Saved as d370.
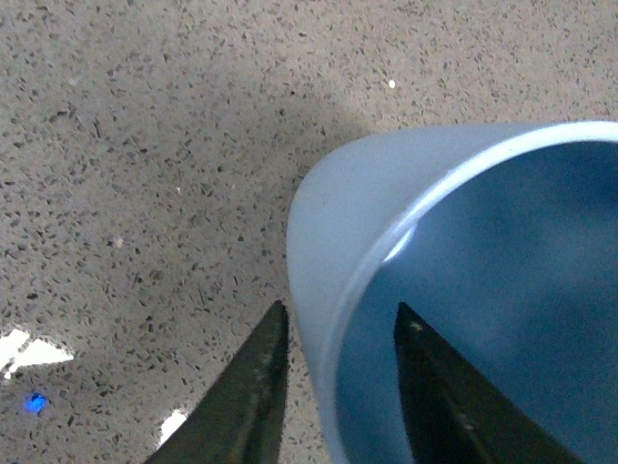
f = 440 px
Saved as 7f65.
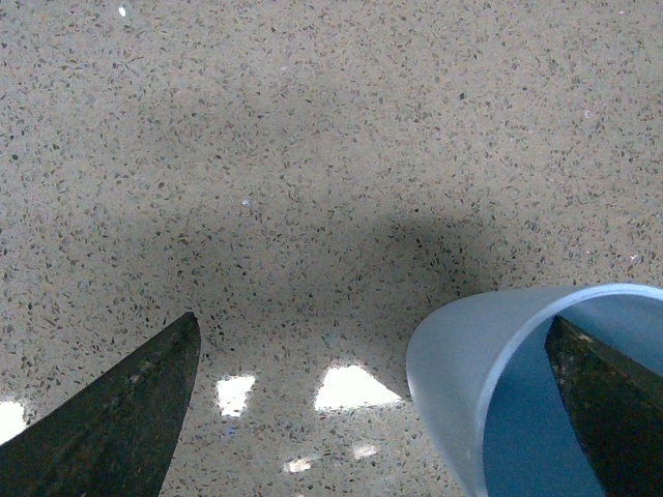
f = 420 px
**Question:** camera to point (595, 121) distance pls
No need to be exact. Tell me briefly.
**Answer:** Around 22 cm.

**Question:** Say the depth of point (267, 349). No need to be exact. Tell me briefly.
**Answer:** Approximately 19 cm.

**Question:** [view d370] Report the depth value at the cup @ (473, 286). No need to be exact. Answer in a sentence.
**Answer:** That's 15 cm.

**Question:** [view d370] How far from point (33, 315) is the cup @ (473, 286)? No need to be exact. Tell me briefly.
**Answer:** Approximately 14 cm.

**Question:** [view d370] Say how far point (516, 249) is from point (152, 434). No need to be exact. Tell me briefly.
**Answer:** Best guess: 13 cm.

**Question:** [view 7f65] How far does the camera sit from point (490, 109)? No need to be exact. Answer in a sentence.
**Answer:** Point (490, 109) sits about 21 cm away.

